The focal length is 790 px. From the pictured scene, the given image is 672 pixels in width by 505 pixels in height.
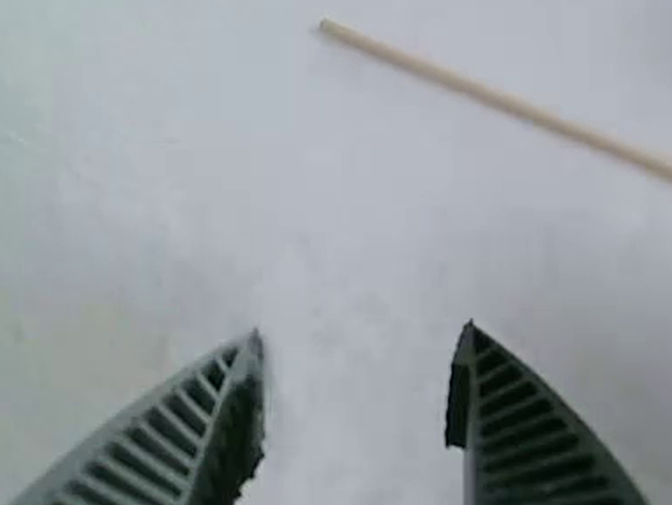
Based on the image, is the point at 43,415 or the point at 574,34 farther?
the point at 574,34

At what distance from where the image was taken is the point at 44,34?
293 millimetres

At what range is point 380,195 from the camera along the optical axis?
258mm

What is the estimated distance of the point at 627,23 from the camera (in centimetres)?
28.8

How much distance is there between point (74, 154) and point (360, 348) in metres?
0.119

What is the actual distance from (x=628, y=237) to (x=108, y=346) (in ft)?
0.530

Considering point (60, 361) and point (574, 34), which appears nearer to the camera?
point (60, 361)

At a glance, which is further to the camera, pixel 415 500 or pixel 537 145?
pixel 537 145

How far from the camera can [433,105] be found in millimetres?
274

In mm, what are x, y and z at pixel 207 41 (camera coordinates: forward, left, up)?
(289, 48, 78)

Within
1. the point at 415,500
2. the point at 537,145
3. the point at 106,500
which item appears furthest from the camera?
the point at 537,145

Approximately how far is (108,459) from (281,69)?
207 millimetres

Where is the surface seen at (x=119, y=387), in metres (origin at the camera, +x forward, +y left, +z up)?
(0.231, 0.063, -0.039)

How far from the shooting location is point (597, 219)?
0.828 feet

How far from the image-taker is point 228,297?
24.3 centimetres

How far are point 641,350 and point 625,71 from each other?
102 millimetres

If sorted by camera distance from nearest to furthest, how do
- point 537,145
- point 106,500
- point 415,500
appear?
point 106,500 → point 415,500 → point 537,145

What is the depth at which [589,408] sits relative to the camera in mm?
226

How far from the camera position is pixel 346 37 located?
0.945 ft

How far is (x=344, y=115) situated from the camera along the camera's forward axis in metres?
0.272

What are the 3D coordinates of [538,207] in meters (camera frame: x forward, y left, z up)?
(0.255, -0.064, 0.014)

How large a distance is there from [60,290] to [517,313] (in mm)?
139

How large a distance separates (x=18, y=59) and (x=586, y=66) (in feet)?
0.674
